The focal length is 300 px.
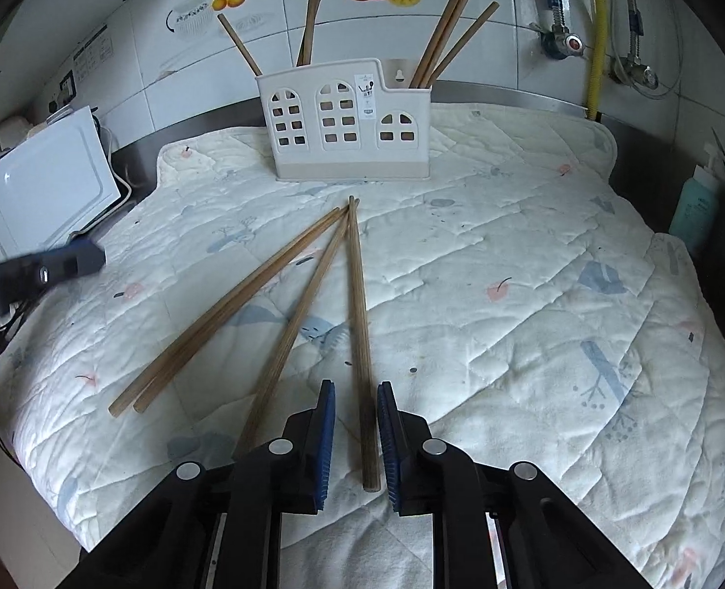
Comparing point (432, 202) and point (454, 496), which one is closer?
point (454, 496)

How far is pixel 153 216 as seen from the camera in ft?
1.137

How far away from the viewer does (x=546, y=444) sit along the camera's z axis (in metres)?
0.103

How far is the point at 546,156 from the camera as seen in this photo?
1.133 ft

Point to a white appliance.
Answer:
(44, 187)

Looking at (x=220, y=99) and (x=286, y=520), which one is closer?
(x=286, y=520)

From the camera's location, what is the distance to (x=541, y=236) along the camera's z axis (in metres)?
0.222

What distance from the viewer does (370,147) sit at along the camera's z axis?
30.6cm

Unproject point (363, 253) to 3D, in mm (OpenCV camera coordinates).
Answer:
(1, -30, 217)

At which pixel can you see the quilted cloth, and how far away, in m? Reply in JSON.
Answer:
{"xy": [501, 285], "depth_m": 0.180}

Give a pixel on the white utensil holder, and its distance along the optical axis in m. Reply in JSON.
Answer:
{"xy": [349, 123], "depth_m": 0.290}

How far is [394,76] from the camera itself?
0.952ft

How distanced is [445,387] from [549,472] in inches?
2.54

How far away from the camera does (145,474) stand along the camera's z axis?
3.95 inches

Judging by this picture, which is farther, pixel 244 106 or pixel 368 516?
pixel 244 106

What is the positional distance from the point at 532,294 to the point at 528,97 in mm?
340

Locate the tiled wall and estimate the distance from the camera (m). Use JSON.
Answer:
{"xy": [167, 94], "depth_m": 0.395}

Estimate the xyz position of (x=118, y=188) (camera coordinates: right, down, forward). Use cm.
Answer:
(-54.2, -25.1, 48.3)

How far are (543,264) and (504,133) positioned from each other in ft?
0.849

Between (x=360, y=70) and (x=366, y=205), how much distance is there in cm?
14.7

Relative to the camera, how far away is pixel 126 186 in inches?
19.98
